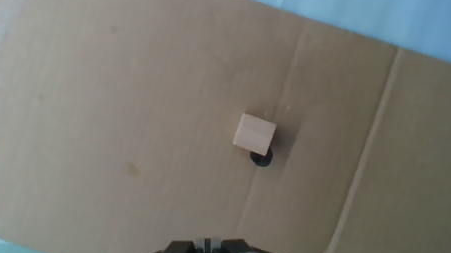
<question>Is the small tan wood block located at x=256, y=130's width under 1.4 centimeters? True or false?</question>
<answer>false</answer>
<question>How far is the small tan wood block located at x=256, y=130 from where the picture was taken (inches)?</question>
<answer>15.3</answer>
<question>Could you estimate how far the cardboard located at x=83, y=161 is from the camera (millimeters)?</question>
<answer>426</answer>
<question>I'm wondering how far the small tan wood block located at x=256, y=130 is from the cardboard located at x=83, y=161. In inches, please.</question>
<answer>6.6</answer>
